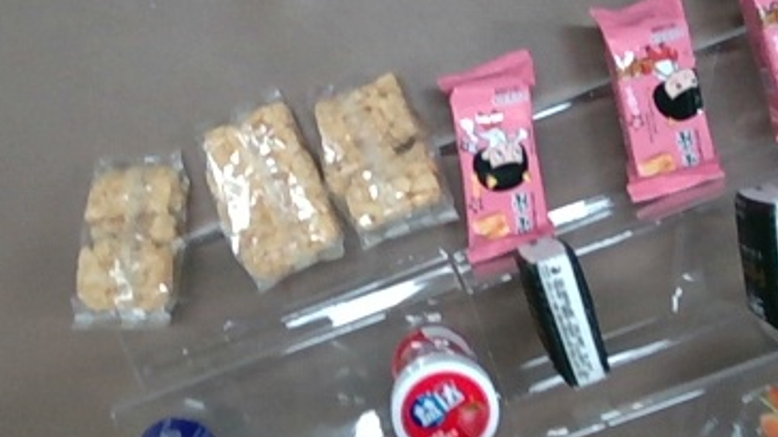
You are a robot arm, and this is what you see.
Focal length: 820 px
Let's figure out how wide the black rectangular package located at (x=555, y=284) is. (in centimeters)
3.2
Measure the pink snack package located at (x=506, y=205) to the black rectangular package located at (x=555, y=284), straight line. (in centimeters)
8.6
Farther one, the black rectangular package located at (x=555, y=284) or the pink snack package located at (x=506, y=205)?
pink snack package
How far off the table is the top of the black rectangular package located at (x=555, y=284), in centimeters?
14.2
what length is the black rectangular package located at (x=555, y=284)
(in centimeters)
8.2
